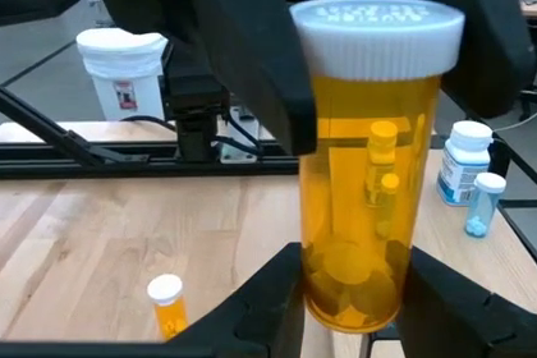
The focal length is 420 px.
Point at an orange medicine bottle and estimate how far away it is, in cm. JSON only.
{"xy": [165, 288], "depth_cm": 32.3}
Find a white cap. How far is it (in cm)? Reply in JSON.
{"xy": [375, 37], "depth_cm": 5.5}
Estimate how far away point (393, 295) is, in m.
0.09
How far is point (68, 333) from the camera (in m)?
0.36
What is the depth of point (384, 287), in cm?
8.9
